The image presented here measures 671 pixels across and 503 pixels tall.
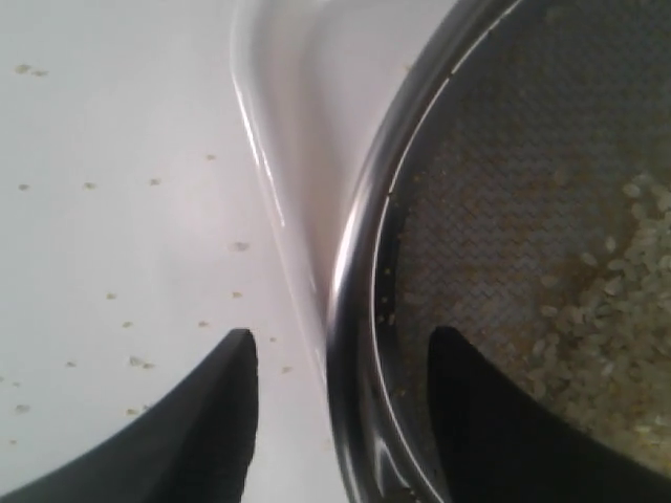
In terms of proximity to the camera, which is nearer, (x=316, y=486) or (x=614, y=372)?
(x=614, y=372)

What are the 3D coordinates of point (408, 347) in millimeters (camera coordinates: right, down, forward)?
(20, 33, 141)

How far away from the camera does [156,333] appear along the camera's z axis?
159 millimetres

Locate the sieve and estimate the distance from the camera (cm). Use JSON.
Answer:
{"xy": [362, 271], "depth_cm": 13.5}

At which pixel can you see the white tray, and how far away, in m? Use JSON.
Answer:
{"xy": [278, 115], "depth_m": 0.146}

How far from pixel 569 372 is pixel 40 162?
0.161 meters

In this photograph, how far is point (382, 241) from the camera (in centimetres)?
13.5

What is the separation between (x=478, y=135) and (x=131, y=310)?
4.46 inches

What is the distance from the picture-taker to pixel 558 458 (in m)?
0.068

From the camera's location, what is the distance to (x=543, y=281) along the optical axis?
0.140 m

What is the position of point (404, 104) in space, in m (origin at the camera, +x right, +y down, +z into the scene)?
(0.018, -0.032, 0.134)

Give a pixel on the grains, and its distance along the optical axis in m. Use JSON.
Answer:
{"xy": [624, 315], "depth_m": 0.138}

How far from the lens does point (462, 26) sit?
0.129 m

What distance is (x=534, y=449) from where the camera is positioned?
2.78 inches

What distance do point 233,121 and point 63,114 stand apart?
0.160 feet

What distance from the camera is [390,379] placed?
0.451 ft

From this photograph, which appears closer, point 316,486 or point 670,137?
point 670,137

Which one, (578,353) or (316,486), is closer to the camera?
(578,353)

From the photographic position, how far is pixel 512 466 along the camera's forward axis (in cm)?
7.0

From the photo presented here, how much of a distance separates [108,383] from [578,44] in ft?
0.542
